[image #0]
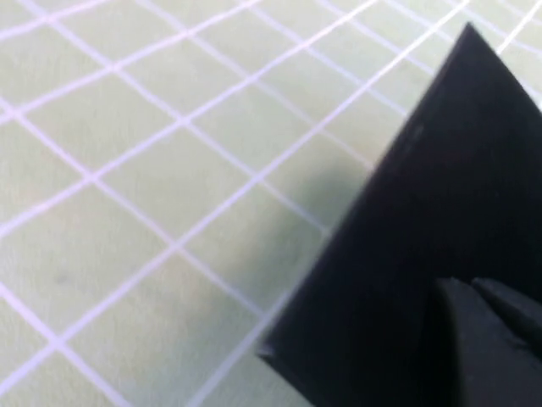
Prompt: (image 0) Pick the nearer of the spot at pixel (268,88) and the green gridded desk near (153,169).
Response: the green gridded desk near (153,169)

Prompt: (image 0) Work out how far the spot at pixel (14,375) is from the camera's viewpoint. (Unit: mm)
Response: around 136 mm

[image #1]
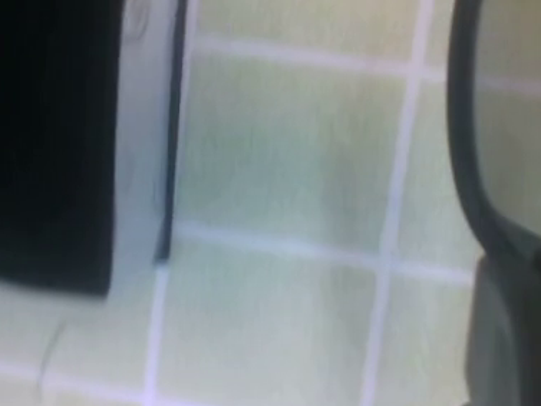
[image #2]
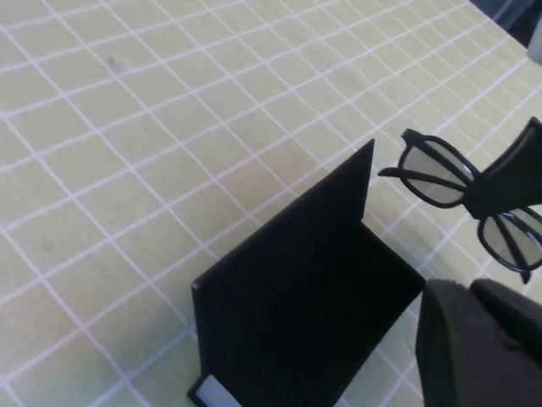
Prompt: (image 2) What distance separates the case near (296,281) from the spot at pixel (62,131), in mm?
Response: around 200 mm

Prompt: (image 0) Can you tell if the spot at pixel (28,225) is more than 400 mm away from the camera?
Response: nope

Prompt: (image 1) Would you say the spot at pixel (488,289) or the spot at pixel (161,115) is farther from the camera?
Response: the spot at pixel (161,115)

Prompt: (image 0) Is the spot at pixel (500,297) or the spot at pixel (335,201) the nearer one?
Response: the spot at pixel (500,297)

